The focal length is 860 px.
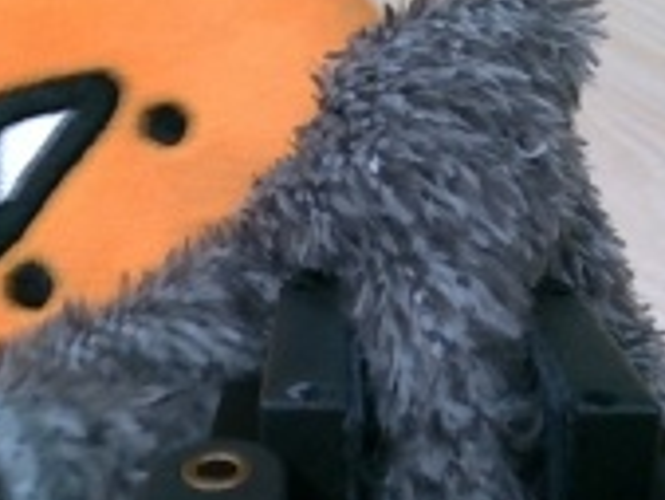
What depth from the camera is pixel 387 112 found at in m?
0.094

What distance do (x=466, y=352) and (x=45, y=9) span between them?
0.092 meters

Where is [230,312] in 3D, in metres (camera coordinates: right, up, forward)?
(-0.011, -0.007, 0.096)

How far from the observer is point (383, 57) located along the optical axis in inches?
3.86

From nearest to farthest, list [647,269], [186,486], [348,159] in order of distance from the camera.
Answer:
[186,486], [348,159], [647,269]

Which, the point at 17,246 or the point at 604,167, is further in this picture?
the point at 604,167

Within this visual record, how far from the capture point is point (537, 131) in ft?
0.316

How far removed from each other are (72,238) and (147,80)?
3.0cm

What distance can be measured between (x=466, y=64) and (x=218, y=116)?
0.138 ft

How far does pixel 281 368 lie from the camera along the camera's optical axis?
77 millimetres

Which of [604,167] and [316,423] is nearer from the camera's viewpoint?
[316,423]

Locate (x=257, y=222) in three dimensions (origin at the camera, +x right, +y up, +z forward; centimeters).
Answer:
(-0.9, 0.3, 10.0)

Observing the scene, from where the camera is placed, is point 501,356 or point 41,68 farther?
point 41,68

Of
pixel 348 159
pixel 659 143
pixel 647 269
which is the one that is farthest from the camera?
pixel 659 143

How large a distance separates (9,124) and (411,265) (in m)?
0.075

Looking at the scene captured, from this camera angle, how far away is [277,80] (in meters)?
0.127

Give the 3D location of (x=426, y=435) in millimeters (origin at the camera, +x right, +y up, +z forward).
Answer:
(9, -17, 80)

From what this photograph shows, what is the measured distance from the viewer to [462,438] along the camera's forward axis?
79mm

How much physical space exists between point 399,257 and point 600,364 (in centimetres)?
2.3

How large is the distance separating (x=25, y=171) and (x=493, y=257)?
7.7cm

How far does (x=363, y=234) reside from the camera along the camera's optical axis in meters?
0.091

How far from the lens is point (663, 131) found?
8.49 inches

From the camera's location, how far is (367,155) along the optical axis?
0.304 feet
